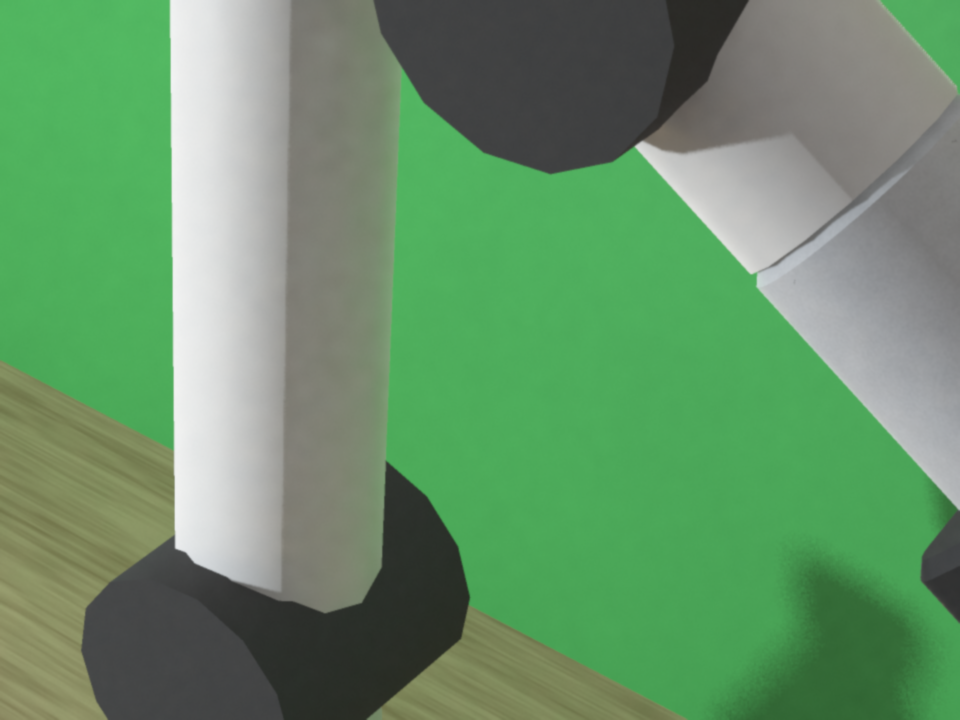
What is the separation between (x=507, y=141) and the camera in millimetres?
616

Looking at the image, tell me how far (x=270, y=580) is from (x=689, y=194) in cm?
22.8

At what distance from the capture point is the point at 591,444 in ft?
3.604

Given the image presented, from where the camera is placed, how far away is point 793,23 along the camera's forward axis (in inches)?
23.66

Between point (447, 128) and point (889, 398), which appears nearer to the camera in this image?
point (889, 398)

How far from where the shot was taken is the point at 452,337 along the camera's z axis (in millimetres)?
1126

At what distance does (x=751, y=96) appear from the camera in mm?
601

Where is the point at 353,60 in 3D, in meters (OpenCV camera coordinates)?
(-0.030, -0.071, 0.723)

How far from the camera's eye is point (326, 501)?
2.609ft

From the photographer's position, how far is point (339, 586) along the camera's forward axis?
0.816 metres

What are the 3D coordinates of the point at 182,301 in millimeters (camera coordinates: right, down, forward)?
(-76, -15, 774)

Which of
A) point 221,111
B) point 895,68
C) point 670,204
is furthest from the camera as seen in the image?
point 670,204

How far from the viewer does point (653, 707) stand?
3.716 ft

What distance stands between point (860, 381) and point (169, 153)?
615 millimetres

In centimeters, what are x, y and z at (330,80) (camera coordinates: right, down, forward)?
(-3.6, -6.7, 72.2)

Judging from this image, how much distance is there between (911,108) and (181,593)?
281mm

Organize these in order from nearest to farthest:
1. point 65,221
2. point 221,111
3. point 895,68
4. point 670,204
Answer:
point 895,68 < point 221,111 < point 670,204 < point 65,221

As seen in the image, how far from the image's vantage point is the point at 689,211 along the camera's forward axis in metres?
1.015

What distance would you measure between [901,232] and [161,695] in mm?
309

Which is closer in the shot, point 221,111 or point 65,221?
point 221,111

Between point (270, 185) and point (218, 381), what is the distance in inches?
2.50

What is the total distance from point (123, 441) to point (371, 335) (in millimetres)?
530

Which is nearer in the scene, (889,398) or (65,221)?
(889,398)
